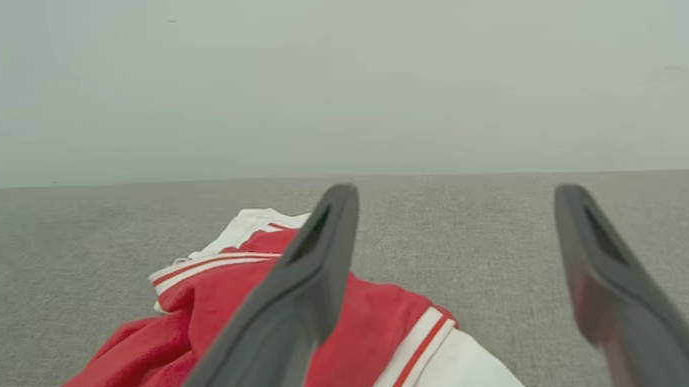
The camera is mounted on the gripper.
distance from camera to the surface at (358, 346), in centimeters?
24.3 centimeters

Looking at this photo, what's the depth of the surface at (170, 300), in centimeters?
29.0 centimeters

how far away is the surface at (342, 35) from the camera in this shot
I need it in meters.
0.653 meters

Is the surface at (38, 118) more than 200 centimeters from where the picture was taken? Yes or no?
no

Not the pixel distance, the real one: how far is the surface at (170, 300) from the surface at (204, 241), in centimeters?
15.8 centimeters

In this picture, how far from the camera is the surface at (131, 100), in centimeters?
78.0 centimeters

